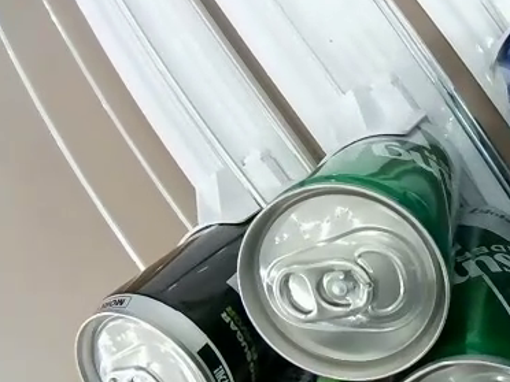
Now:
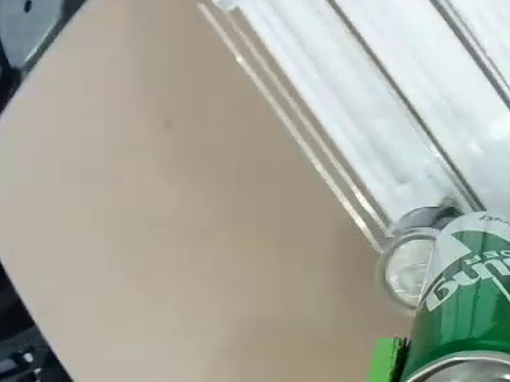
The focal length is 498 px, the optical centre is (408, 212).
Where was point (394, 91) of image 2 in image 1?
[216, 20]
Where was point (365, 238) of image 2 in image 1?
hidden
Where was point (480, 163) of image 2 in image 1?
[354, 132]
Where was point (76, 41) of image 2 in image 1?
out of view
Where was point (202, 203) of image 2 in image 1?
[20, 197]
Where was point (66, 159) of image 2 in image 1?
out of view
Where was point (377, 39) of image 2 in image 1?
out of view
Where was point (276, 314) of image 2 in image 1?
hidden
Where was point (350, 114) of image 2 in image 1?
[159, 62]
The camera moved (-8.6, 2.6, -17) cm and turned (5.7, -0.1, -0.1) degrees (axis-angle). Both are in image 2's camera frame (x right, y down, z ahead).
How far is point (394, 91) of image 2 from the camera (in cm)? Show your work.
In image 1: (216, 20)
Lens distortion: too large to triangulate
Depth by eye ≈ 40.8 cm
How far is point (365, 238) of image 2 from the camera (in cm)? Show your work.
In image 1: hidden, so can't triangulate
Depth by eye ≈ 44.8 cm
